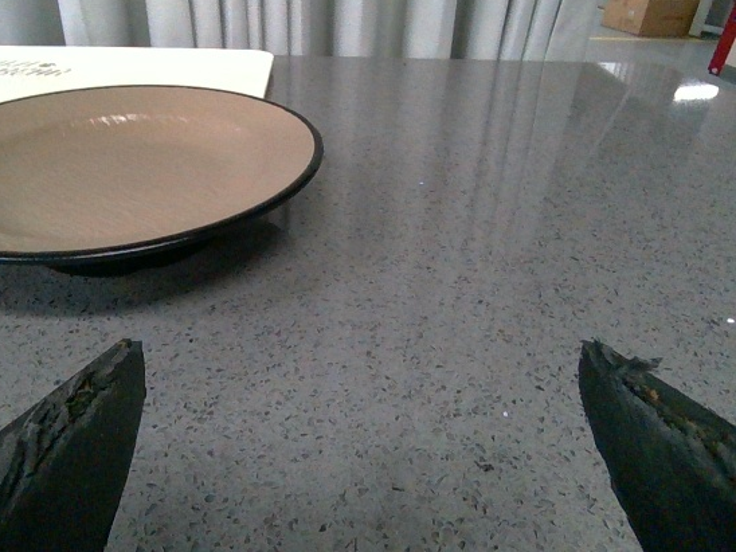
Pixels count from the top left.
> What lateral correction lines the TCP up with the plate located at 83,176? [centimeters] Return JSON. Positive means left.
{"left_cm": 13.9}
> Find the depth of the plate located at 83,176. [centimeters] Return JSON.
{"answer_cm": 31.1}
